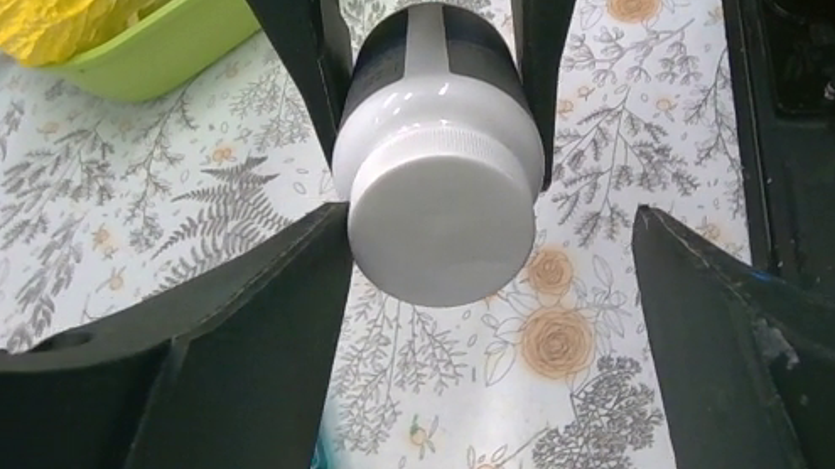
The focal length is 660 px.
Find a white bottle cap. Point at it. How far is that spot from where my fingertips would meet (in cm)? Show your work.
Where the fingertips would meet: at (493, 221), depth ≈ 14.9 cm
White bottle cap: at (442, 198), depth ≈ 13.3 cm
Ahead = object depth − fingertip depth = 13.3 − 14.9 = -1.6 cm
Right of the fingertips ≈ -1.0 cm
Down from the fingertips ≈ -0.7 cm
Straight-line distance = √(ahead² + right² + down²) = √((-1.6)² + (-1.0)² + (-0.7)²) = 2.0 cm
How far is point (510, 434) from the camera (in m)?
0.340
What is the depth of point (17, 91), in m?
0.546
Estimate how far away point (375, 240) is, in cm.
13.6
